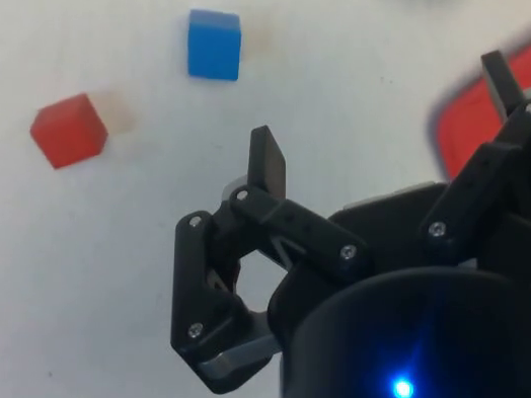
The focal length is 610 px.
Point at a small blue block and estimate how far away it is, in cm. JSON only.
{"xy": [214, 31], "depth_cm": 33.2}
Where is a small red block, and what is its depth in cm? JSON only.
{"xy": [68, 130], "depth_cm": 35.3}
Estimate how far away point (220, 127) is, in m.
0.39
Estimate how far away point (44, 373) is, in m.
0.49
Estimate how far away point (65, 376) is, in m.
0.49
